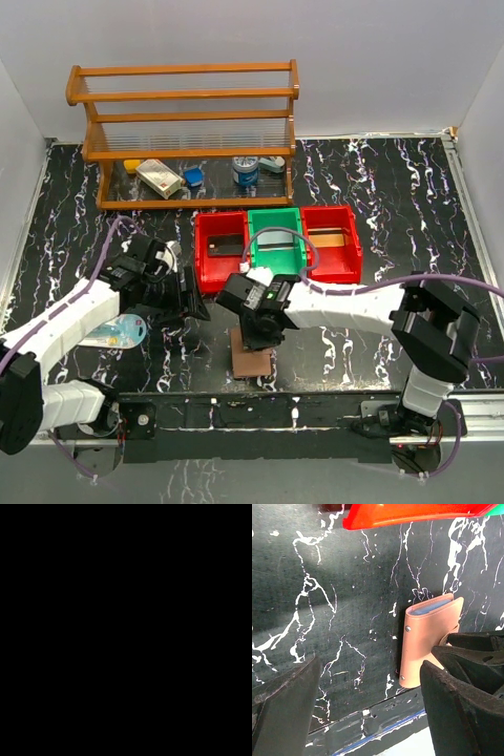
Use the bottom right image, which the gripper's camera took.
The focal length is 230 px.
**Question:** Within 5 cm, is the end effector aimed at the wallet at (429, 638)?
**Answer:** No.

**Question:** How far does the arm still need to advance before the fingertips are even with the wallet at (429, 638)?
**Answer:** 2.7 in.

